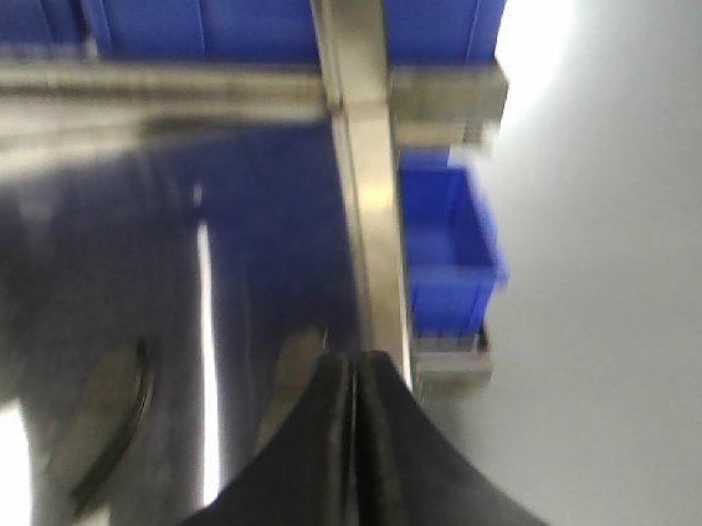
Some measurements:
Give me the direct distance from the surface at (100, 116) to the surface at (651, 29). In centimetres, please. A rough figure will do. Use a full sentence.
Taking depth into account, the surface at (100, 116) and the surface at (651, 29) are 241 centimetres apart.
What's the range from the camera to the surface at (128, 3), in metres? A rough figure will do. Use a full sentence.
The estimated depth of the surface at (128, 3) from the camera is 0.63 metres.
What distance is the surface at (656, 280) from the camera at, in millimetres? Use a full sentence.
The surface at (656, 280) lies at roughly 1481 millimetres from the camera.
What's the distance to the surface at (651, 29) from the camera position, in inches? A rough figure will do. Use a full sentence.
From the viewpoint of this photo, the surface at (651, 29) is 95 inches away.
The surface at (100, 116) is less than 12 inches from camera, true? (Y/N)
N
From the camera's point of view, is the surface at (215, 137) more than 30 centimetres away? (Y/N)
Y
